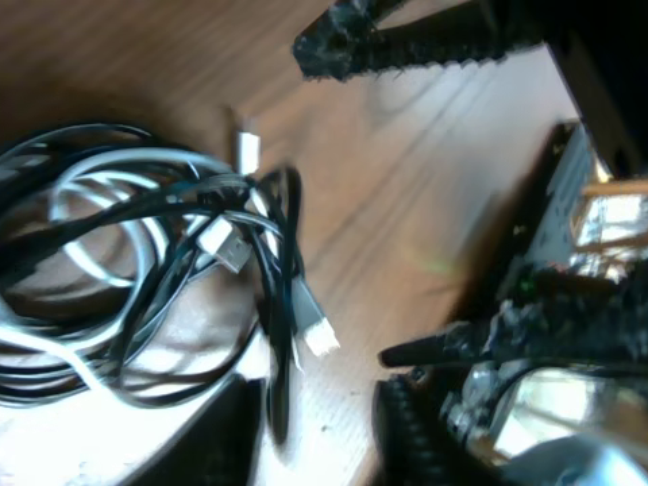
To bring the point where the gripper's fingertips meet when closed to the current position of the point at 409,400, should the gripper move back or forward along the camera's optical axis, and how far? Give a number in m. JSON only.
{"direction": "back", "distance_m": 0.017}

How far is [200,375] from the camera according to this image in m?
0.197

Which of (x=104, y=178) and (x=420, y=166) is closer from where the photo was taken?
(x=104, y=178)

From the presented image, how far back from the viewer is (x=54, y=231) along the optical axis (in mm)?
144

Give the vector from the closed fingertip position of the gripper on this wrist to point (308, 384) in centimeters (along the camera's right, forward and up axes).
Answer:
(-0.7, 14.7, -4.4)

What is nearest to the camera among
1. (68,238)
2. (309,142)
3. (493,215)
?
(68,238)

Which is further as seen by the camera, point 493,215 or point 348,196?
point 493,215

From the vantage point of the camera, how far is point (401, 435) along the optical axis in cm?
7.6

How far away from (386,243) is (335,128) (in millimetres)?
81

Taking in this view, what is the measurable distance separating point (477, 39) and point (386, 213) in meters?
0.147

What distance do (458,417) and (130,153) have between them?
0.928ft

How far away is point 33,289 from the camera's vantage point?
14.9cm

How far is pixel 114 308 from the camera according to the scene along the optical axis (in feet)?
0.549

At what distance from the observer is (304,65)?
0.428ft

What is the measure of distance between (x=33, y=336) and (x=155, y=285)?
0.042 metres

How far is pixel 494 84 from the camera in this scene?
35.2 centimetres

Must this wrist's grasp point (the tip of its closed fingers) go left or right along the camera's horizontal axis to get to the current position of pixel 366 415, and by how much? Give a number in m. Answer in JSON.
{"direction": "right", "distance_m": 0.029}

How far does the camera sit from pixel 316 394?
0.247m

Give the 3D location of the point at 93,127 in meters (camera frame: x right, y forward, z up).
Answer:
(-0.082, 0.155, 0.041)

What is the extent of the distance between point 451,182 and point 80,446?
272 millimetres

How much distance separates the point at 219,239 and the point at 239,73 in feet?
0.257

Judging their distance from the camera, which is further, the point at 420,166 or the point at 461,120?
the point at 461,120

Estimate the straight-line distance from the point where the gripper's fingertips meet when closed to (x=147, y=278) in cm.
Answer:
9.7

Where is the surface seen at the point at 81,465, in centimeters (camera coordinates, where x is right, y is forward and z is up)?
(-9.3, 16.5, -8.5)

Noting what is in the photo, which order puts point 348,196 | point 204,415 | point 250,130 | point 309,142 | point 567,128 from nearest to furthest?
1. point 204,415
2. point 250,130
3. point 309,142
4. point 348,196
5. point 567,128

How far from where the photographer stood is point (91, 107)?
15.6 centimetres

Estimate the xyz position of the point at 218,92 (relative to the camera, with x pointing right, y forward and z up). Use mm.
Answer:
(-46, 190, 65)
